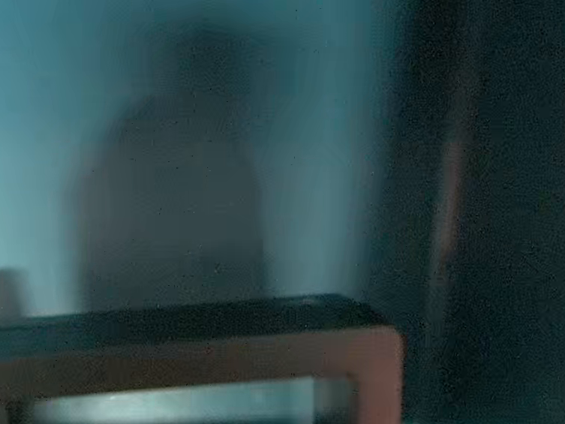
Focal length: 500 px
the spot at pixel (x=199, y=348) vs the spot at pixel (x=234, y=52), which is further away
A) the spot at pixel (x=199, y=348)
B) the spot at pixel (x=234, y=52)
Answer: B) the spot at pixel (x=234, y=52)
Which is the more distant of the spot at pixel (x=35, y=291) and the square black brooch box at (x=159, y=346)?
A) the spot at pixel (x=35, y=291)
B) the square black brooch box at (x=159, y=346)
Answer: A) the spot at pixel (x=35, y=291)
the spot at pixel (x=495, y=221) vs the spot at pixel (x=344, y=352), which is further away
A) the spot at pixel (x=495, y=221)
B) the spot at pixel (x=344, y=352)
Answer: A) the spot at pixel (x=495, y=221)
